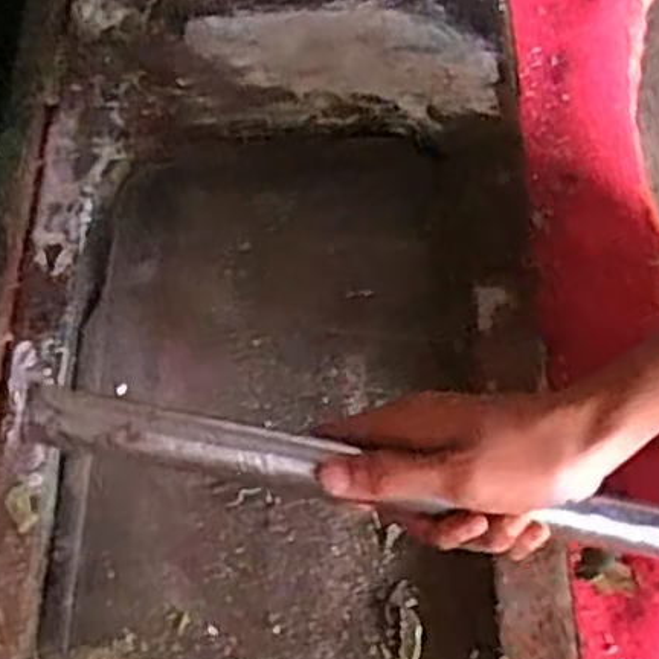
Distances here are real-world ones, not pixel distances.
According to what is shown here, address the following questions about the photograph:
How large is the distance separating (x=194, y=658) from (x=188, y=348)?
0.657ft

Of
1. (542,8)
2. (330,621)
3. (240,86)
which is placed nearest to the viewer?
(330,621)

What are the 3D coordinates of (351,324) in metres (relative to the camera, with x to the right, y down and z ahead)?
(0.015, -0.003, 0.657)

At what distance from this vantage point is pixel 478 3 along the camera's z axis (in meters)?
0.771

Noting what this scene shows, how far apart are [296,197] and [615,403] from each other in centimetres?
34.1

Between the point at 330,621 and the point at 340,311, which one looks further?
the point at 340,311

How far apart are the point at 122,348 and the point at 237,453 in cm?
25.0

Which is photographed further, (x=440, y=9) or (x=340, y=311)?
(x=440, y=9)

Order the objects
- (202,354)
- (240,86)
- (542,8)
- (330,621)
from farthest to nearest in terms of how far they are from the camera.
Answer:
(542,8) > (240,86) > (202,354) > (330,621)

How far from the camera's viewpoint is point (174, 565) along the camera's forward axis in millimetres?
591

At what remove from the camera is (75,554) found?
1.888ft

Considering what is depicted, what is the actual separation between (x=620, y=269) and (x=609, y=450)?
35.7 cm

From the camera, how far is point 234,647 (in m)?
0.565

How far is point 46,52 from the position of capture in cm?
75.0

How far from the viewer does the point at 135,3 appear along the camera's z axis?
79.1 centimetres

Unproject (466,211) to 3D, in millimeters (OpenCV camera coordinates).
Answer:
(96, -83, 683)

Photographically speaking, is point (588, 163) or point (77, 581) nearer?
point (77, 581)

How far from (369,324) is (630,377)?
0.838ft

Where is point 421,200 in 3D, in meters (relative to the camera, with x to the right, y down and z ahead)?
(0.066, -0.091, 0.692)

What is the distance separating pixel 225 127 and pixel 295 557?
1.061 ft

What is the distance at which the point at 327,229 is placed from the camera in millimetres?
688

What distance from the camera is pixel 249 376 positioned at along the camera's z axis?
2.122ft

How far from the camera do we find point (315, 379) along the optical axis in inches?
25.30
